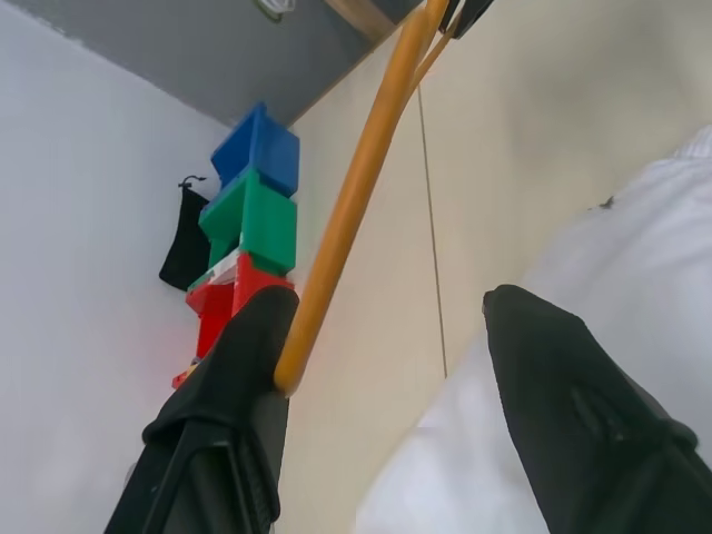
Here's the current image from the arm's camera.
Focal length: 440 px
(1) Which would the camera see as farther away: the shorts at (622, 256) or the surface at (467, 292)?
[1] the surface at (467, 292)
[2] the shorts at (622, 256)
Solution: [1]
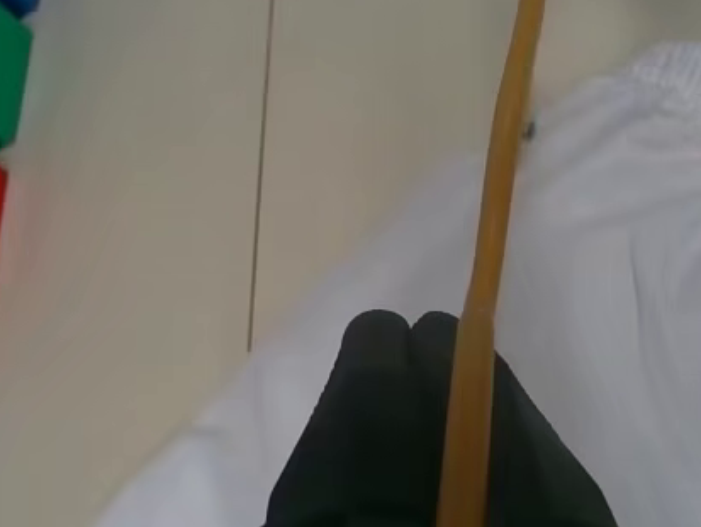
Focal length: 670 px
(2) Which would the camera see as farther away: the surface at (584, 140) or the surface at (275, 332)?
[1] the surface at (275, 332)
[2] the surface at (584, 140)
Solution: [1]
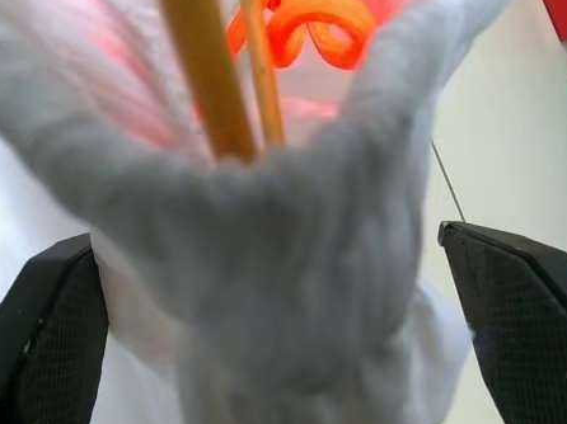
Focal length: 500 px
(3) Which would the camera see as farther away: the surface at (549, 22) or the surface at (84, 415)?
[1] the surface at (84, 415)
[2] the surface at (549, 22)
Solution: [2]
